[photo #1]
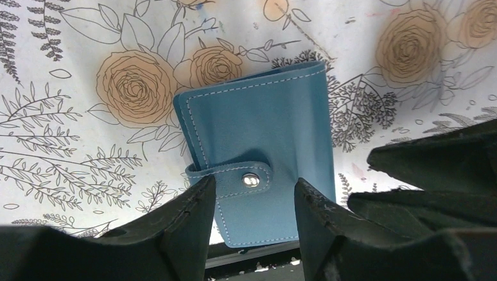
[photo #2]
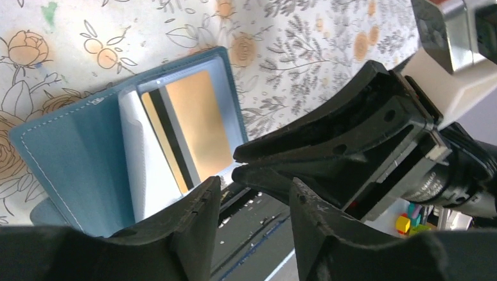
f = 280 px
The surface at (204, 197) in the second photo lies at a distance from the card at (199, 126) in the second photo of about 0.116 metres.
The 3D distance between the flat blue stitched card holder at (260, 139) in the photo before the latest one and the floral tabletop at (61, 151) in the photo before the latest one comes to 0.110 metres.
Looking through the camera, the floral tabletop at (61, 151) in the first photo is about 0.153 metres away.
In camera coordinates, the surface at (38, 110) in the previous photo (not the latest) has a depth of 0.143 metres.
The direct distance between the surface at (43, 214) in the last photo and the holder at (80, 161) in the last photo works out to 0.045 metres.
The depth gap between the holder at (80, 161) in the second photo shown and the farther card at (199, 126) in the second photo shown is 0.059 metres.
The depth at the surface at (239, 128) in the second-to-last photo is 0.136 metres.
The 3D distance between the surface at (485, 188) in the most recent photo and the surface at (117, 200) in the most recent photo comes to 0.247 metres.
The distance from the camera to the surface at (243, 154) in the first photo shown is 0.142 metres.
